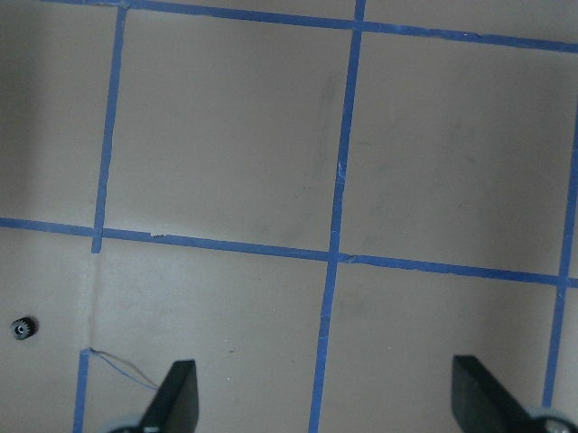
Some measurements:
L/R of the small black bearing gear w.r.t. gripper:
Left.
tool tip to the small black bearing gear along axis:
267 millimeters.
